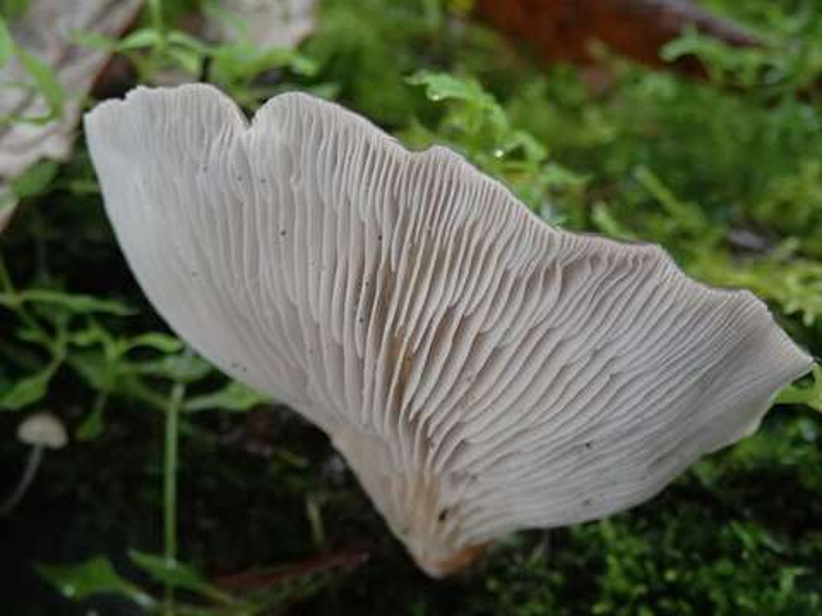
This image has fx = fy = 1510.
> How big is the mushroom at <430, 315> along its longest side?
0.055 m
